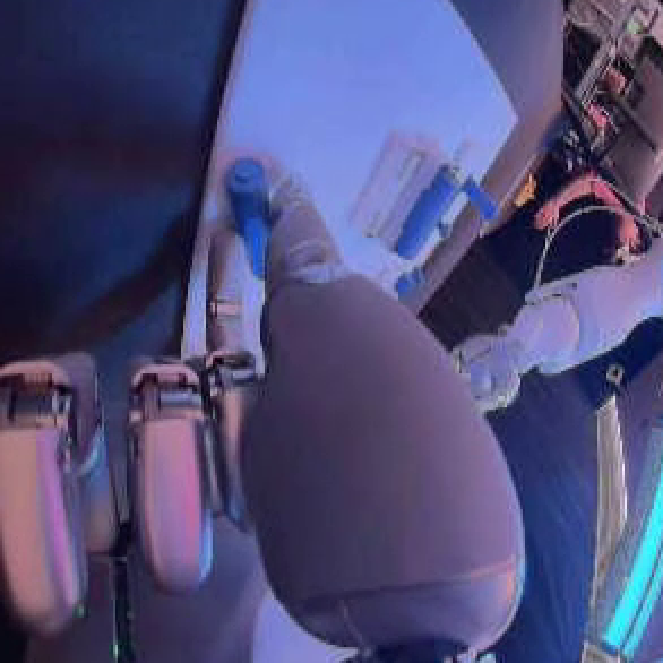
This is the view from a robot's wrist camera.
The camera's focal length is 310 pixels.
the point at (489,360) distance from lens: 0.427 m
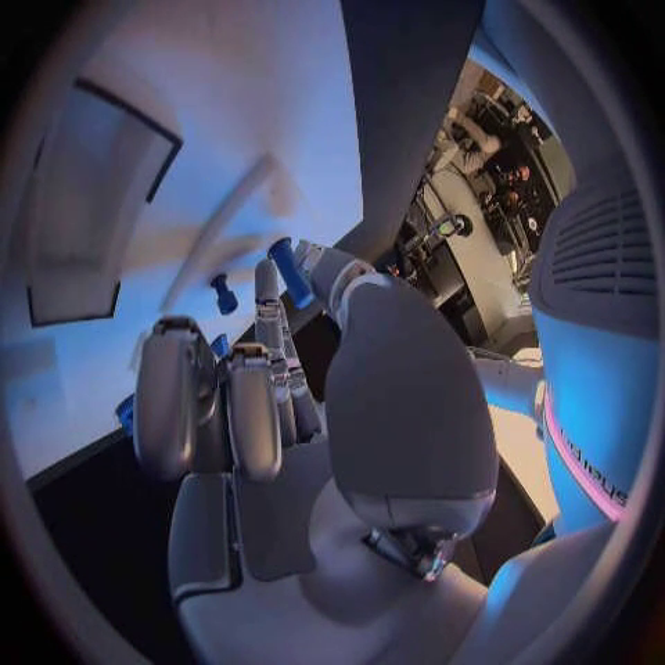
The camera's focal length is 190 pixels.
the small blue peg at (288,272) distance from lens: 0.127 m
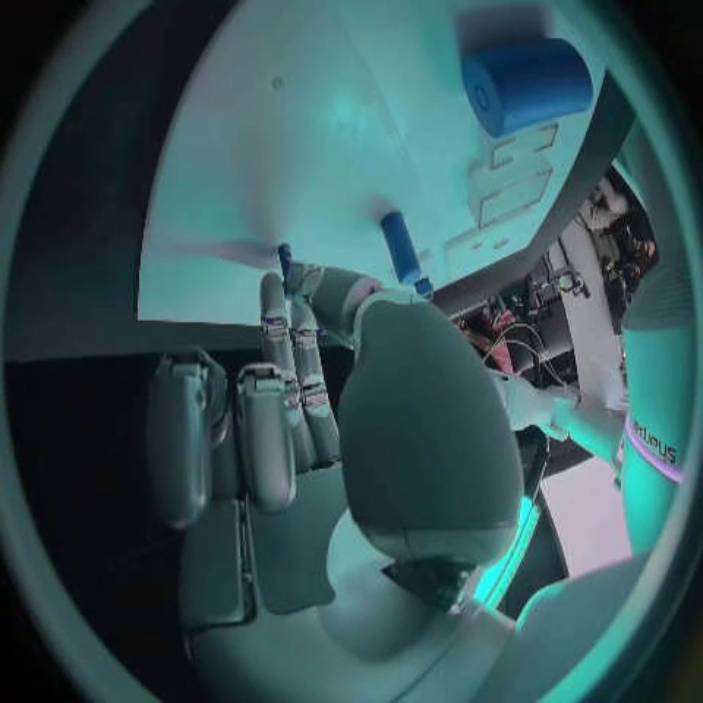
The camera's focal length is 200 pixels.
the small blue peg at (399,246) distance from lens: 0.117 m
